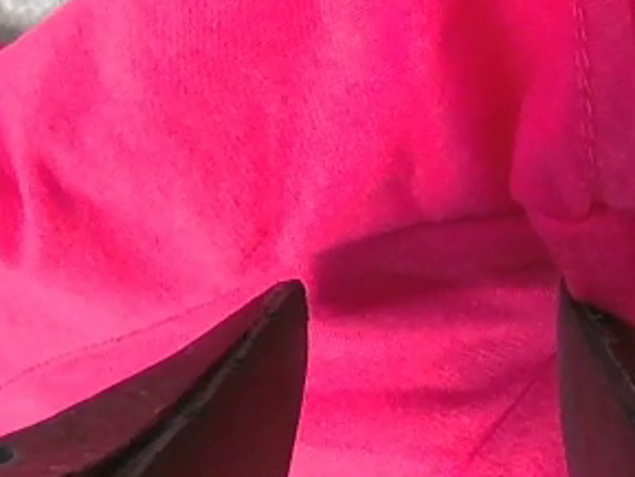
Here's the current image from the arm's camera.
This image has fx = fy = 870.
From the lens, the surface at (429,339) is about 154 millimetres away.
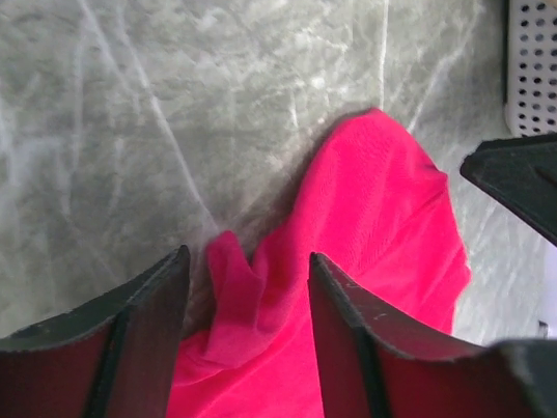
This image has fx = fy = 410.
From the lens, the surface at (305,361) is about 234 millimetres away.
